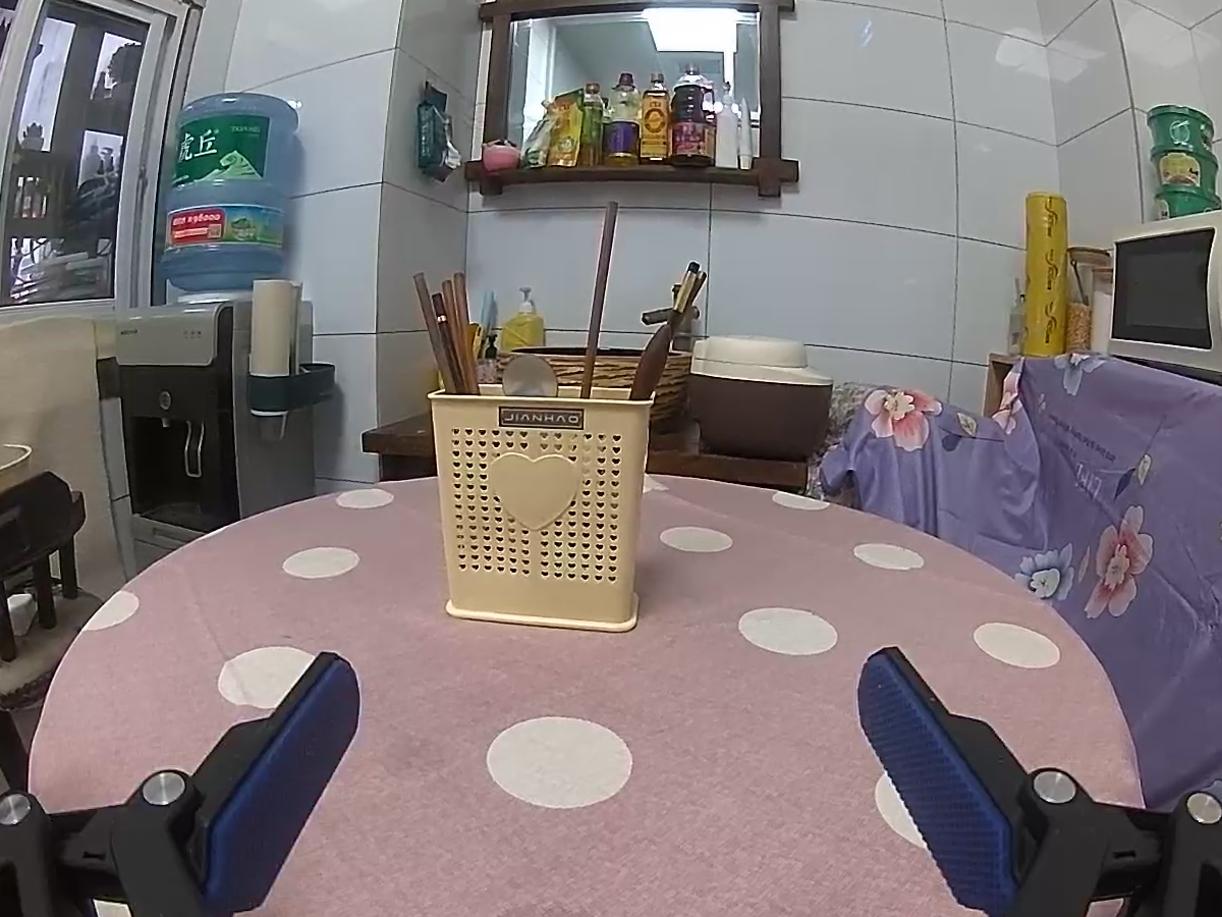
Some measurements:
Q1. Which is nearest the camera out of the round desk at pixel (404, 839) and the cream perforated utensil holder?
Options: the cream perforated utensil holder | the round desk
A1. the round desk

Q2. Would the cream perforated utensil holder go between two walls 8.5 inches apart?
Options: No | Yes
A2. Yes

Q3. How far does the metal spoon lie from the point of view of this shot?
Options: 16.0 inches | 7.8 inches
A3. 16.0 inches

